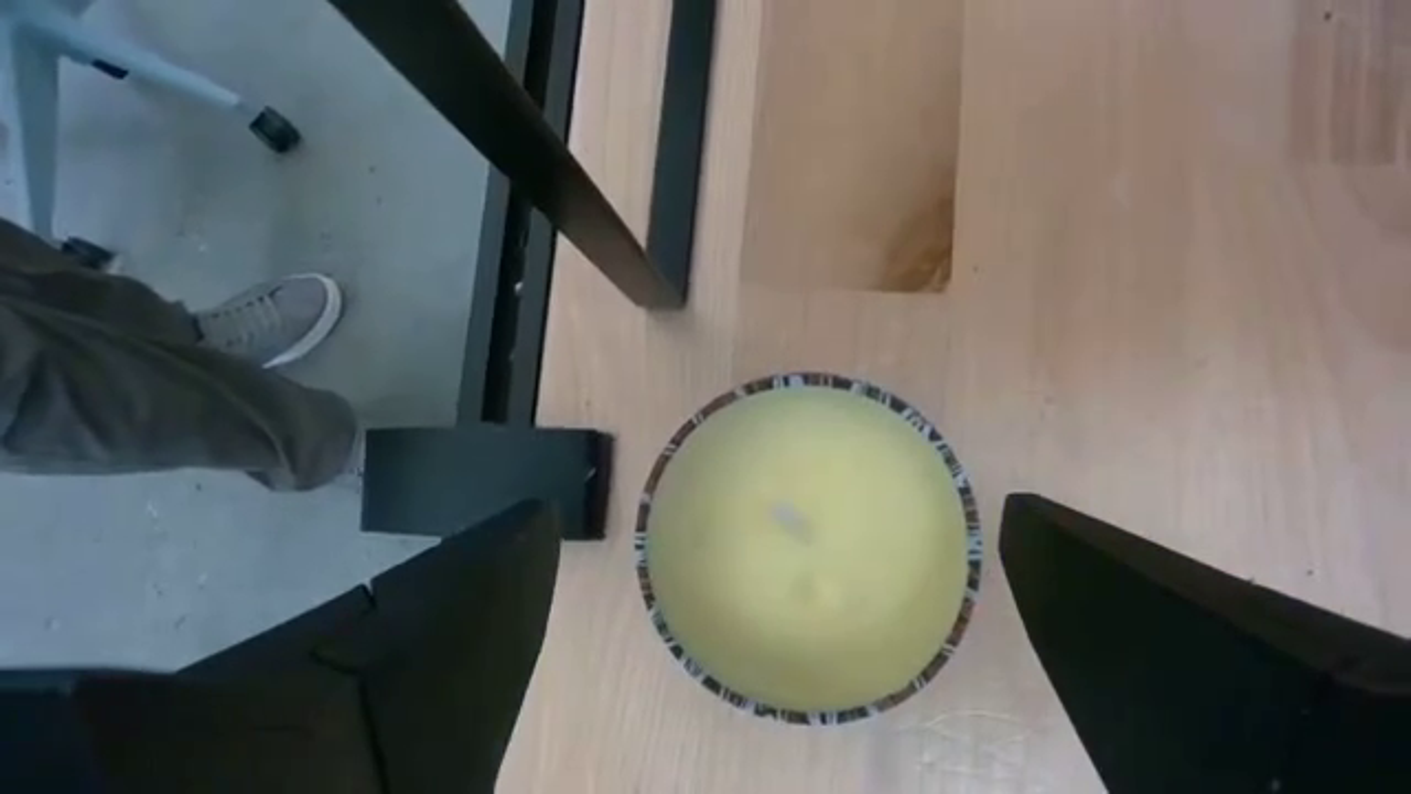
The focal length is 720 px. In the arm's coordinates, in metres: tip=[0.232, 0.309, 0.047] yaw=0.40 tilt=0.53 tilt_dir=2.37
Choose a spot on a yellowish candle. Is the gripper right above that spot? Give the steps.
Yellowish candle: at (810, 543)
Where the gripper would land: (790, 521)
Error right in the picture ≈ 0.003 m
Error up in the picture ≈ -0.003 m
Picture right, in the arm's axes = (cos(yaw), sin(yaw)) = (cos(0.40), sin(0.40)) = (0.921, 0.389)
Picture up, in the arm's axes = (-sin(yaw), cos(yaw)) = (-0.389, 0.921)
Move = error right × picture right + error up × picture up = 0.003 × (0.921, 0.389) + (-0.003) × (-0.389, 0.921) = (0.004, -0.002) m
Goal = tip + move = (0.232, 0.309) + (0.004, -0.002) = (0.236, 0.307) m
Length of the move = √(0.004² + (-0.002)²) = 0.004 m
Lined up (within 0.02 m)? 0.004 < 0.02, so yes
